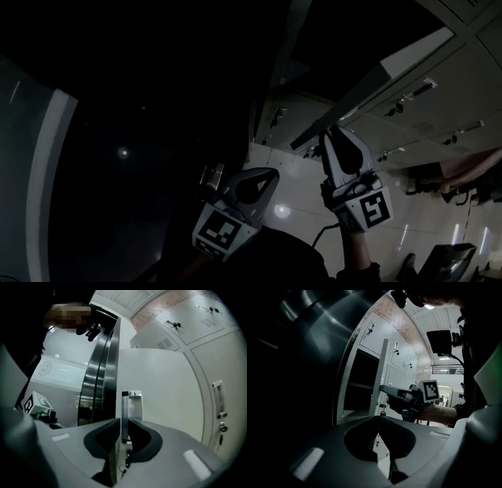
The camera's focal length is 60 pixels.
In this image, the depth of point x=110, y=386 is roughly 26.3 cm.
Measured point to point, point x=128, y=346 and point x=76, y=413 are 72.1 cm apart.
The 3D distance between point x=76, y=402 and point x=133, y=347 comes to 60.5 cm.
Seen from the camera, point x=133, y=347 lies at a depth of 43.5 cm.
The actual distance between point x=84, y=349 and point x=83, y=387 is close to 39.4 cm.
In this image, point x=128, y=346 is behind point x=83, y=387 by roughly 15.5 cm.
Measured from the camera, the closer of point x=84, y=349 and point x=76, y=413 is point x=76, y=413.
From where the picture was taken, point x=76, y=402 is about 31.9 cm away.
